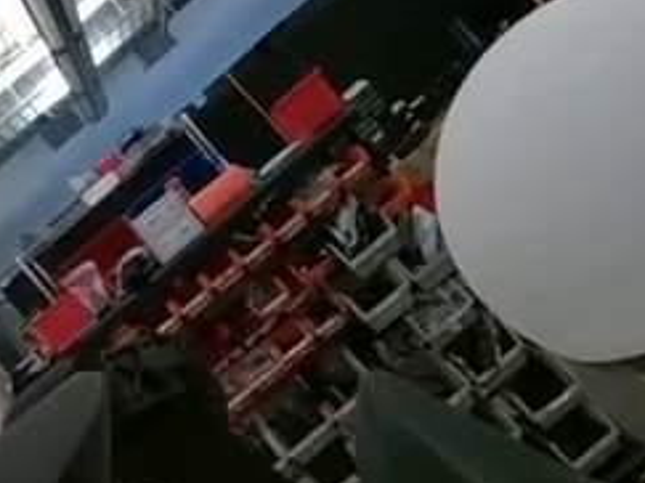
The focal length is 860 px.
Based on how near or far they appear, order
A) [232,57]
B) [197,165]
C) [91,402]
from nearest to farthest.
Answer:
[91,402]
[197,165]
[232,57]

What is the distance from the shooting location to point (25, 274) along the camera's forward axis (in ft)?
14.09

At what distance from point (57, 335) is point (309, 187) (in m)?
0.83

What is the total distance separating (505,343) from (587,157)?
1871 millimetres

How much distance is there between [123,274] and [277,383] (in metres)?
0.49

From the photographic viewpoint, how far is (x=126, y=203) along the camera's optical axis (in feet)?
14.25

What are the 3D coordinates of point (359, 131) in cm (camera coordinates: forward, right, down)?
(224.9, 8.2, -28.0)

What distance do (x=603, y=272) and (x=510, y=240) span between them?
0.05 m

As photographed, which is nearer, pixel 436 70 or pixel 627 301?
pixel 627 301

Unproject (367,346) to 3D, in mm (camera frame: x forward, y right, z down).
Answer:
(2254, 104, 269)

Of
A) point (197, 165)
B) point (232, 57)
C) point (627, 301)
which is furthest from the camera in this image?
point (232, 57)

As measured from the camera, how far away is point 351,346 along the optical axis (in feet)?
7.39

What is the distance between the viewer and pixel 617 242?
42.3cm

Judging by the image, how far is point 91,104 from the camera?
4.95 metres

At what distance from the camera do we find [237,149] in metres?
4.75

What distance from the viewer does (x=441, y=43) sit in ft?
15.63

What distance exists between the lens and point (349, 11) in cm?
478.2

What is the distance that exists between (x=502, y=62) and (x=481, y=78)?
13 mm

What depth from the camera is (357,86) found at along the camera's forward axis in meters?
4.46

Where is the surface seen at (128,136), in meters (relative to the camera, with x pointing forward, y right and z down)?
(4.923, -1.139, -0.617)

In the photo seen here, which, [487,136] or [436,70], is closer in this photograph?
[487,136]

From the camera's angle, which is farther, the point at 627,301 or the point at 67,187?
the point at 67,187

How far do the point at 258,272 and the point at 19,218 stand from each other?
312.5cm
